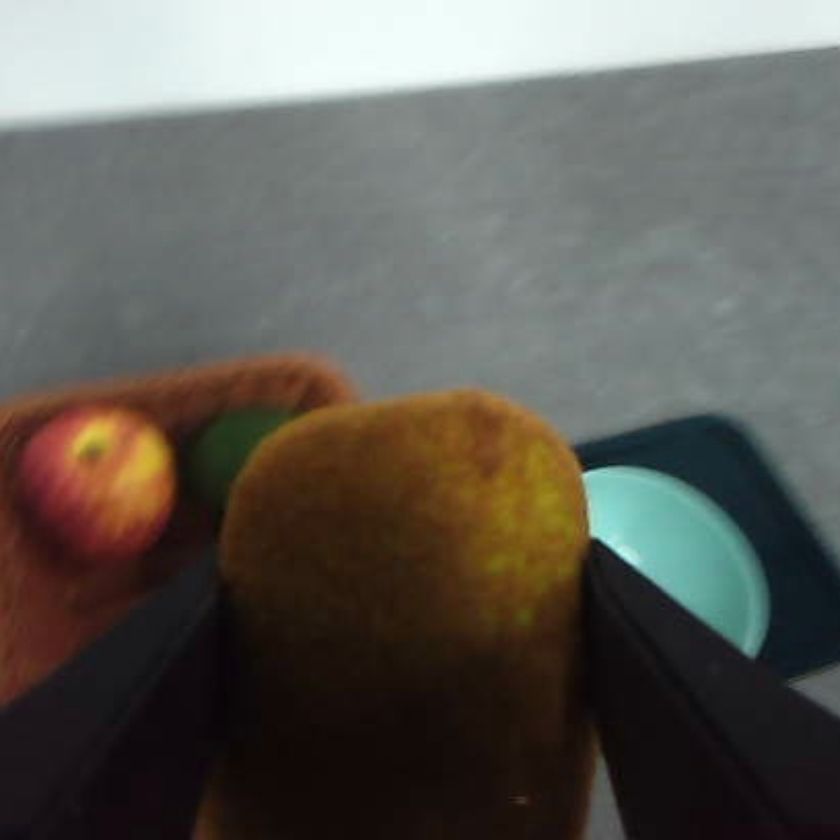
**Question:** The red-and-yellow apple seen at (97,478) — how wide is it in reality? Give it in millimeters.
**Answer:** About 71 mm across.

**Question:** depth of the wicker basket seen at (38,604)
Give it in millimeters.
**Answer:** I'd estimate 438 mm.

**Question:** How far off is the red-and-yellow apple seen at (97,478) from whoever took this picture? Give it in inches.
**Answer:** The camera is 17.1 in from the red-and-yellow apple seen at (97,478).

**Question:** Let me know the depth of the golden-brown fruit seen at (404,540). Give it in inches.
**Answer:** Somewhere near 3.9 in.

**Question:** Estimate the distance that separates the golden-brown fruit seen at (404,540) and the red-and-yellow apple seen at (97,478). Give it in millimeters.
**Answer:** I get 367 mm.

